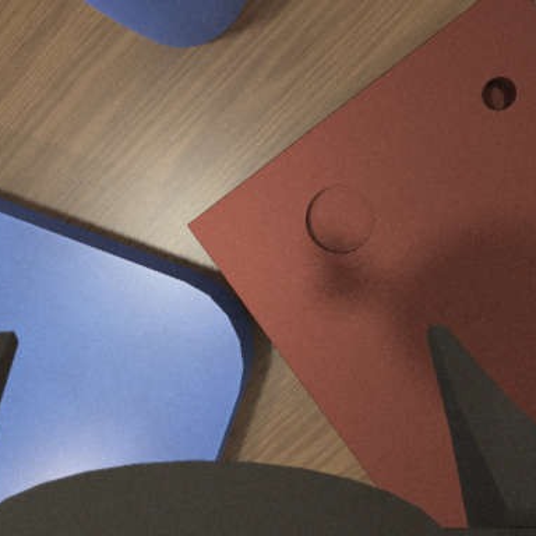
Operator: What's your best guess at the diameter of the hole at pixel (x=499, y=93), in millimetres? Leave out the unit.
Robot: 15
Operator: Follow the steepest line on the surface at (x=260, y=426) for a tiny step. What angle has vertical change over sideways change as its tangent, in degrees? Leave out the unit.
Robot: 0
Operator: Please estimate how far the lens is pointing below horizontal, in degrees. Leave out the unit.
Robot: 78
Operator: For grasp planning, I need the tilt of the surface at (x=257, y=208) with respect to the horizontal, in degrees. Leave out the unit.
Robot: 0
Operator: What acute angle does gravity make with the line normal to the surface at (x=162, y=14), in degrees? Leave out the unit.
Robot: 89
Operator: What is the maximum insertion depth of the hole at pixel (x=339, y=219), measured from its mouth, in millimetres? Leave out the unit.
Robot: 5
